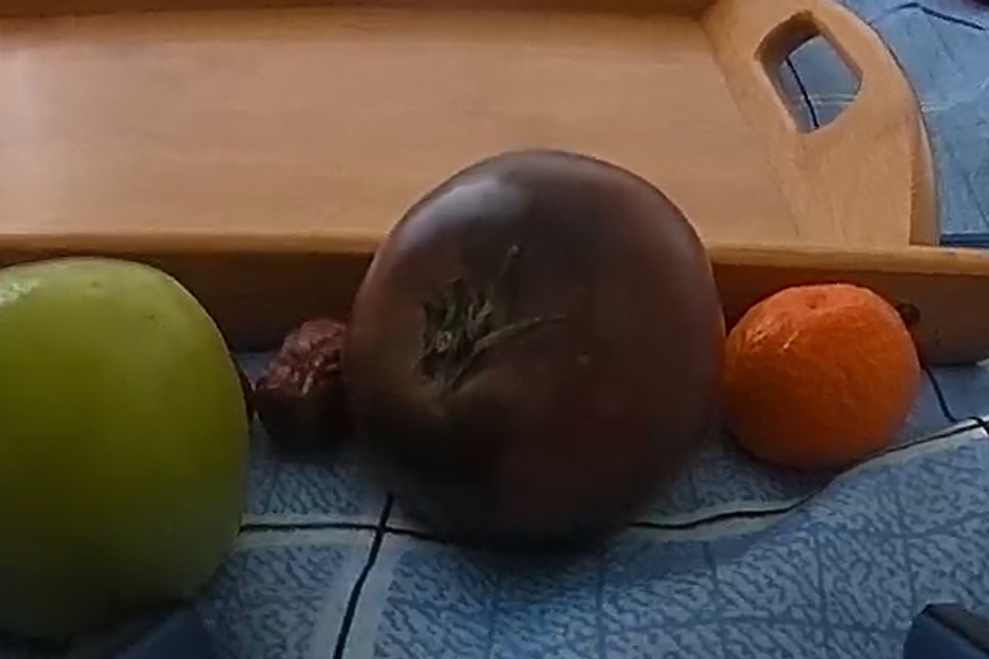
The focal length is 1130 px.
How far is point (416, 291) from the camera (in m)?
0.178
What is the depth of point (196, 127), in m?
0.317
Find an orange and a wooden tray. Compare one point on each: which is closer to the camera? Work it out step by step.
Orange: pixel (818, 363), depth: about 18.9 cm
Wooden tray: pixel (225, 125), depth: about 31.8 cm
Comparison: 18.9 < 31.8
Closer: orange
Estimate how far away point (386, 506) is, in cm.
18.5
